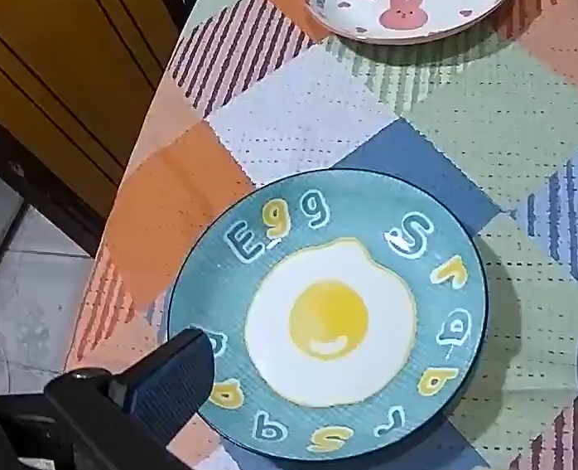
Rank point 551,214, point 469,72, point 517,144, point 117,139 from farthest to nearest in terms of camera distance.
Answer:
point 117,139 > point 469,72 > point 517,144 > point 551,214

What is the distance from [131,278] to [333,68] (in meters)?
0.243

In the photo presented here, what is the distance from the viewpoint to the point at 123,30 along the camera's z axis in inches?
30.67

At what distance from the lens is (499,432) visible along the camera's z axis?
13.14 inches

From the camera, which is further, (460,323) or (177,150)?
(177,150)

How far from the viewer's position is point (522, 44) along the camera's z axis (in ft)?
1.571

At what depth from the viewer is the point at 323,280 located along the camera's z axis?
0.408 m

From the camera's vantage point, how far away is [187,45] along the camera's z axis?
58.4 centimetres

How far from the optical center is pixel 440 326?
14.47 inches

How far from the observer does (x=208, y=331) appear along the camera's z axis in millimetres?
403

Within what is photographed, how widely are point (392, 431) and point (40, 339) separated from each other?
1.275m

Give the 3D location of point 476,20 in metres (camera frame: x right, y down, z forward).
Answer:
(0.148, -0.173, 0.460)

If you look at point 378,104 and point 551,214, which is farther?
point 378,104

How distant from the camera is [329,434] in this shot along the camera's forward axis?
0.345m

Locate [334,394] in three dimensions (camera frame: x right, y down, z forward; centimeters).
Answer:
(2.5, 9.6, 36.5)

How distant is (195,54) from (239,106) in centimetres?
9.4

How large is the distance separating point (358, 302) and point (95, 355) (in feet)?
0.639

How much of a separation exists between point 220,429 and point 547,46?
0.395 m

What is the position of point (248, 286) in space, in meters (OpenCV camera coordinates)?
(-0.028, 0.035, 0.420)

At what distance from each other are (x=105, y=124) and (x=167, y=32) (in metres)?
0.172

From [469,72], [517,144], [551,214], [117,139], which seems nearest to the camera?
[551,214]

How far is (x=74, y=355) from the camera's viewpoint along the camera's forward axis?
435 mm

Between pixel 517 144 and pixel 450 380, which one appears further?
pixel 517 144
